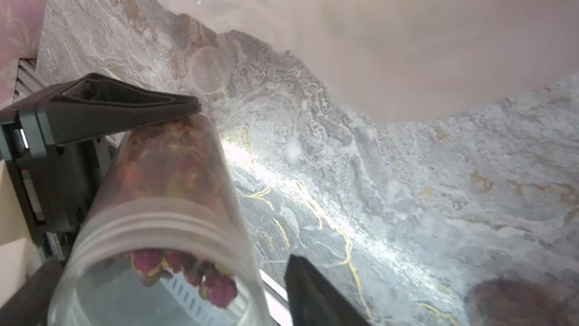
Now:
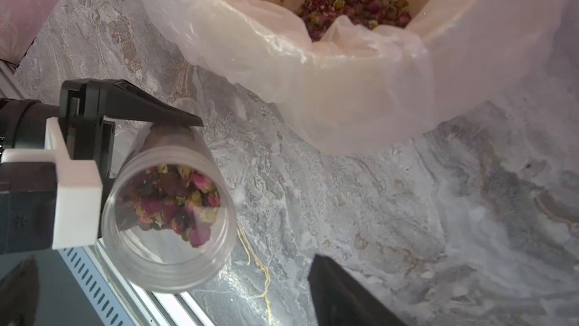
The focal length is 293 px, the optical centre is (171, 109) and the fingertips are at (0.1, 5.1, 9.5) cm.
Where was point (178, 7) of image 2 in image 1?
out of view
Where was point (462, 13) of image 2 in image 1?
out of view
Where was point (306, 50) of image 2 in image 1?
out of view
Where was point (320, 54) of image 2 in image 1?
out of view
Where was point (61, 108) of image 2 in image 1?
[2, 150]
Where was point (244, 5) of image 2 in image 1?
out of view
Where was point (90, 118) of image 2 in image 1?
[38, 153]
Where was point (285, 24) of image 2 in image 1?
out of view
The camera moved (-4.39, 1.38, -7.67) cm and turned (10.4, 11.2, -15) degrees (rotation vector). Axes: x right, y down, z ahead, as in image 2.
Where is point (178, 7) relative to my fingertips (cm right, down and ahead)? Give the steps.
Same point in image 1: out of view, so can't triangulate
Estimated depth ≈ 18.5 cm
Right of the camera ≈ 0.4 cm
Down from the camera ≈ -6.0 cm
Offset = (right, down, depth) - fingertips = (0.4, -6.0, 18.5) - (0.1, 5.1, 9.5) = (0.3, -11.1, 9.0) cm
Would closing now pinch that exact spot? no
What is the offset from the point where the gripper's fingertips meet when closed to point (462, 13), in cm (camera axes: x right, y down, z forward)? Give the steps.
Same point in image 1: out of view, so can't triangulate
Estimated depth ≈ 11.2 cm
Right of the camera ≈ 11.2 cm
Down from the camera ≈ -3.4 cm
Offset = (right, down, depth) - fingertips = (11.2, -3.4, 11.2) - (0.1, 5.1, 9.5) = (11.1, -8.5, 1.7) cm
Would closing now pinch that exact spot? no
